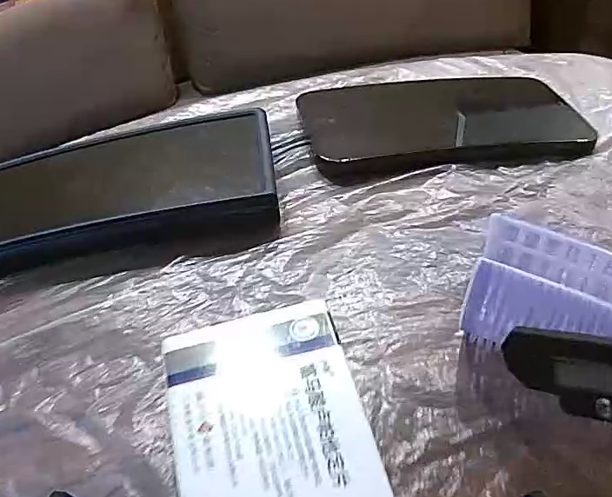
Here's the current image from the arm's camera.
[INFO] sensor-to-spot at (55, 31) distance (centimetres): 98.6
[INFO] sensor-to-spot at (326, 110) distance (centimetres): 25.9
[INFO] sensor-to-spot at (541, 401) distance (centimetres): 14.4
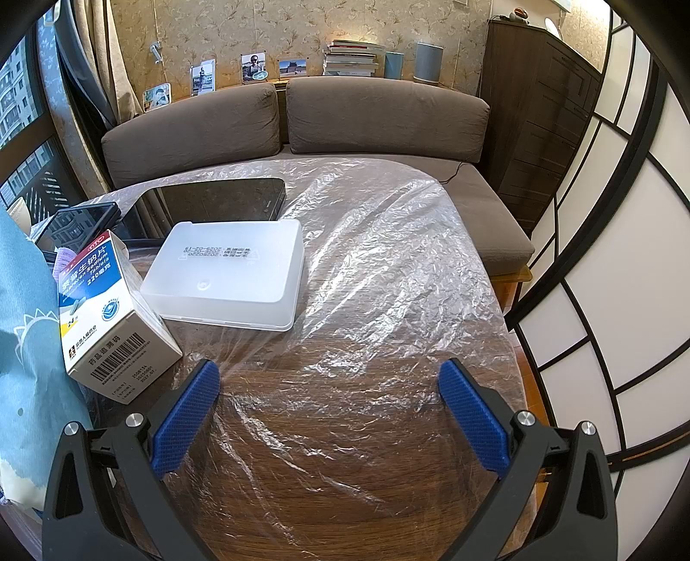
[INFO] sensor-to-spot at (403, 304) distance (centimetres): 13.4
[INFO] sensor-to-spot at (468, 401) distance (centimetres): 8.0
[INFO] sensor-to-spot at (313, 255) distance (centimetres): 15.3
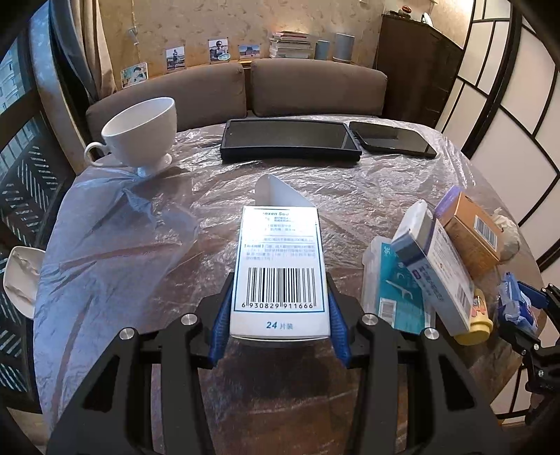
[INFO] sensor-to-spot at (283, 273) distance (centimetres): 8.8
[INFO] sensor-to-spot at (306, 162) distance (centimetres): 22.3
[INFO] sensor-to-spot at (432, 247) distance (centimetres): 10.8
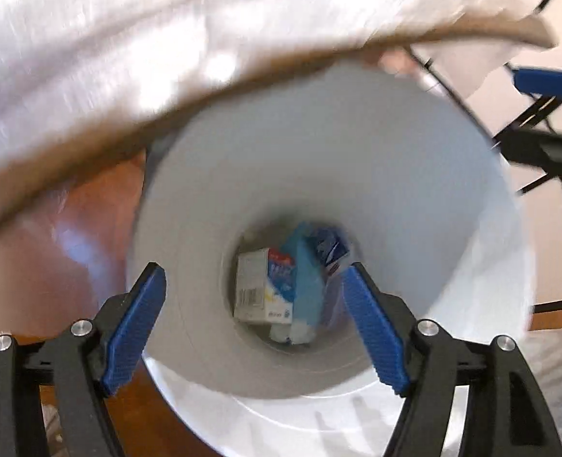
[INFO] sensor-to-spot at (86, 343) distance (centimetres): 6.2
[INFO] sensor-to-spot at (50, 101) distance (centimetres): 7.3
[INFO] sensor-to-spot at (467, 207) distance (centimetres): 21.2
